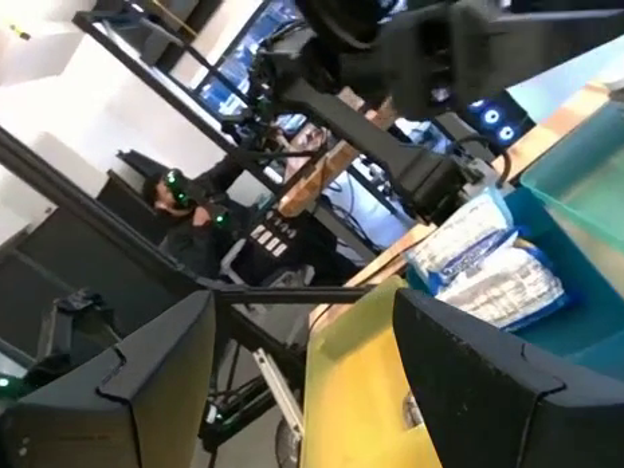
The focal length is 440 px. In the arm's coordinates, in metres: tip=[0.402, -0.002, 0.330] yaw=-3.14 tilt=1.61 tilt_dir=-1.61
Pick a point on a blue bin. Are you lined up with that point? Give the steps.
Blue bin: at (600, 310)
Spot straight below the gripper: below the image
Error right in the image ~ 0.088 m
Error up in the image ~ 0.279 m
Image right, in the arm's axes = (cos(yaw), sin(yaw)) = (cos(-3.14), sin(-3.14)) = (-1.000, -0.002)
Image up, in the arm's axes = (-sin(yaw), cos(yaw)) = (0.002, -1.000)
Move = error right * image right + error up * image up = 0.088 * (-1.000, -0.002) + 0.279 * (0.002, -1.000) = (-0.087, -0.279) m
New position = tip + move = (0.402, -0.002) + (-0.087, -0.279) = (0.315, -0.281) m
Length of the move = sqrt((-0.087)**2 + (-0.279)**2) = 0.292 m
Lined up (within 0.02 m)? 0.292 >= 0.02, so no
